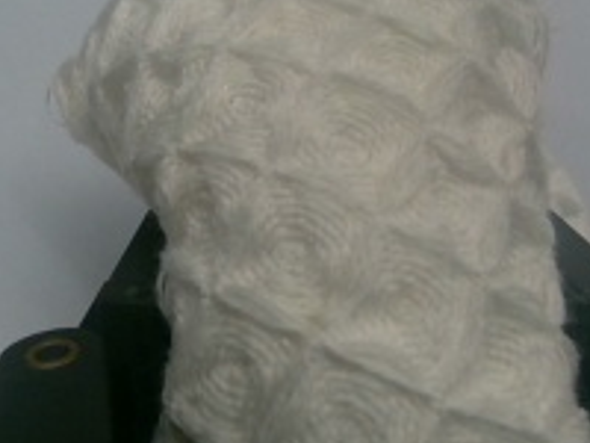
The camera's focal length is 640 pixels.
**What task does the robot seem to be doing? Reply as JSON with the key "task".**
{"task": "grasping or handling a white textured cloth"}

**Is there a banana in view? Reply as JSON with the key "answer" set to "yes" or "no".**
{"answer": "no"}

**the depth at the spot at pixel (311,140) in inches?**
2.6

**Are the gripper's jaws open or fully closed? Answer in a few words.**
Open, not fully closed

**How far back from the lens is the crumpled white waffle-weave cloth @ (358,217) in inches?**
2.5

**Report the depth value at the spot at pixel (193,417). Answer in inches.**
2.5

